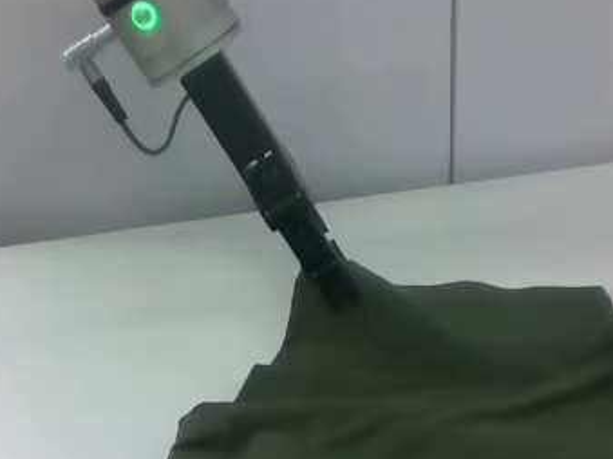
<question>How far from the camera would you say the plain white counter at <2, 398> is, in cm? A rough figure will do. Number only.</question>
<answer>58</answer>
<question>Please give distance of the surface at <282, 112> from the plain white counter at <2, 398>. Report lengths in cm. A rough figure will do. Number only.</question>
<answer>35</answer>
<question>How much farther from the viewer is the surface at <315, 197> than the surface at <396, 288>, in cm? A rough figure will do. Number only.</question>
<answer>21</answer>
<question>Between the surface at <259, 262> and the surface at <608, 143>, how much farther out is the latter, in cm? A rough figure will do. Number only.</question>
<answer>16</answer>
